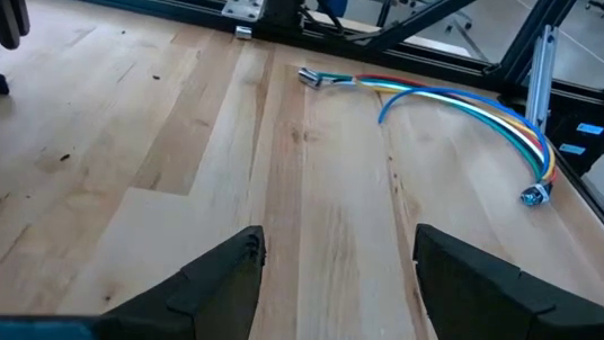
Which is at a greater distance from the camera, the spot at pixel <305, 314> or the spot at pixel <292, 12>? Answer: the spot at pixel <292, 12>
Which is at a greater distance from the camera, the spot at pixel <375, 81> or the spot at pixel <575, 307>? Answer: the spot at pixel <375, 81>
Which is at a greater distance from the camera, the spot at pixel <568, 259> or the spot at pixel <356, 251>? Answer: the spot at pixel <568, 259>
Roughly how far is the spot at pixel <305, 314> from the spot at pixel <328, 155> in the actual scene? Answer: 17 cm
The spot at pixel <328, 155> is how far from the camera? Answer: 35 cm
